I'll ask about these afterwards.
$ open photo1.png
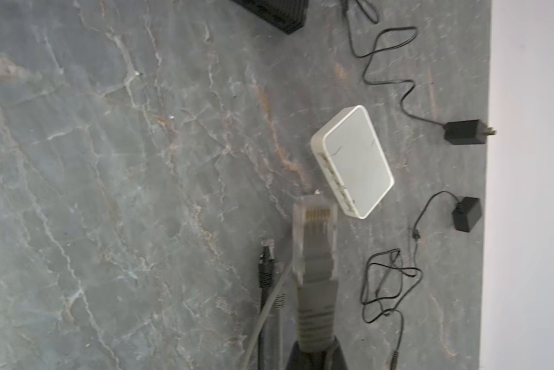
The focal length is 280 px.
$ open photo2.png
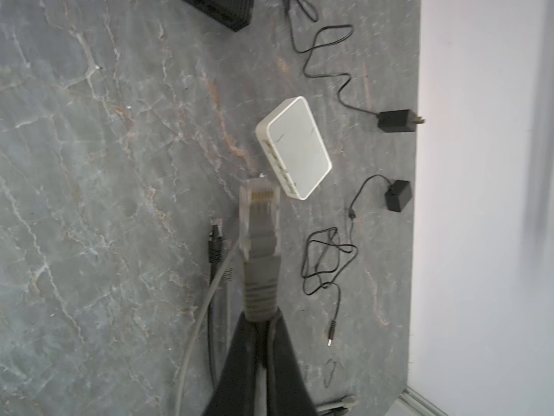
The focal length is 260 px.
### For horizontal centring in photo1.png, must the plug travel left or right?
Left

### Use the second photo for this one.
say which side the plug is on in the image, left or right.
Right

